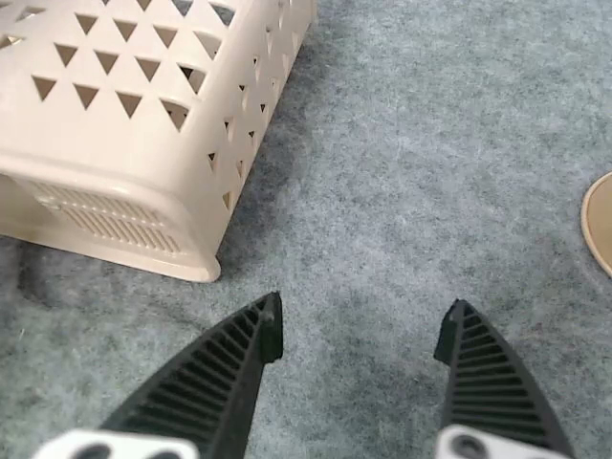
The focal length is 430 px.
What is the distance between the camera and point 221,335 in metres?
0.108

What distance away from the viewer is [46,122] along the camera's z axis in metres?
0.157

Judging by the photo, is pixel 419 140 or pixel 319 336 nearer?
pixel 319 336

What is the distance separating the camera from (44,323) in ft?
0.650

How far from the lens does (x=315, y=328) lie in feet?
0.612

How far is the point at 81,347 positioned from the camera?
19.2 cm

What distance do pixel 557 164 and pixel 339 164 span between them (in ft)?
0.352

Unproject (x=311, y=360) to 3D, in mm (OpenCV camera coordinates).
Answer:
(4, 56, 180)

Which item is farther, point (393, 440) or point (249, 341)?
point (393, 440)

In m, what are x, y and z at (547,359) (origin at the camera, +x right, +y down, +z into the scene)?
(0.099, 0.054, 0.175)

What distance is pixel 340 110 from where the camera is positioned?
244 mm

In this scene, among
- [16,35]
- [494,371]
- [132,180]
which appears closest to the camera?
[494,371]

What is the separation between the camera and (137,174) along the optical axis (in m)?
0.146

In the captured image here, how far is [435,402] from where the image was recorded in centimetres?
17.2

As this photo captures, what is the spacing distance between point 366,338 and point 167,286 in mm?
93

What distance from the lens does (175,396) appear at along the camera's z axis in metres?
0.088

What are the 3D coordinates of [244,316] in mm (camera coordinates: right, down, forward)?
(-15, 24, 116)

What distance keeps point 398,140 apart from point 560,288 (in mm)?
104

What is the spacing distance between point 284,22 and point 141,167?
119mm

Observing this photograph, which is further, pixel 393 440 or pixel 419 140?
pixel 419 140

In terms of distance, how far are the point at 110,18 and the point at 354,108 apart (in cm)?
12.8

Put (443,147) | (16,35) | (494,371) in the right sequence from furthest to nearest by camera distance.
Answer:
(443,147) → (16,35) → (494,371)

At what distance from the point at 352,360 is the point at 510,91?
17.4 cm
